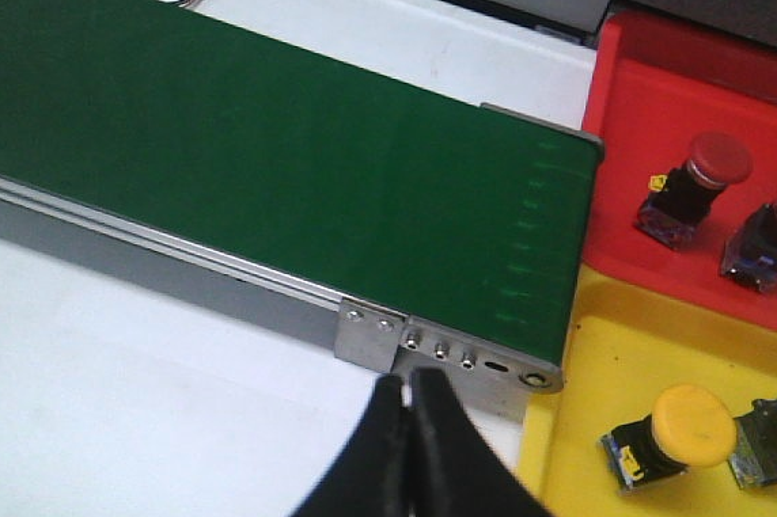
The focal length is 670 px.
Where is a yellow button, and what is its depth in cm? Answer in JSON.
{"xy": [690, 421], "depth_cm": 29.8}
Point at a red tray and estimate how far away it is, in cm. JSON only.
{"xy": [673, 80], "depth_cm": 53.6}
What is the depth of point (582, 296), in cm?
39.8
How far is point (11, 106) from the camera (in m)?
0.357
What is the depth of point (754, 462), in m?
0.348
